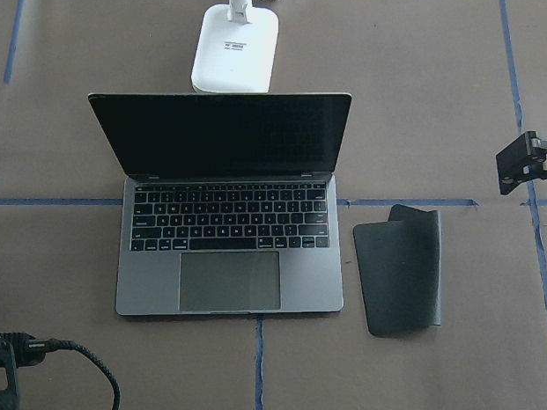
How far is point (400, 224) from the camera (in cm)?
88.8
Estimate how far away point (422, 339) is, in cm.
82.8
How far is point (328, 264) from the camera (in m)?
0.85
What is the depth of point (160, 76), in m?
0.98
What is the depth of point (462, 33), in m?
1.02
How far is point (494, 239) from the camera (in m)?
0.88
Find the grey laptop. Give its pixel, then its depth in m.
(229, 206), 0.890 m
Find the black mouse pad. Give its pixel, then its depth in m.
(400, 255), 0.862 m
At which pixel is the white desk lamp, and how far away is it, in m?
(234, 51), 0.966 m
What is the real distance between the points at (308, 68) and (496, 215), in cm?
37.3
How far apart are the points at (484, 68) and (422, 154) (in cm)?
19.3
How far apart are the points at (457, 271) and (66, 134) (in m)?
0.61
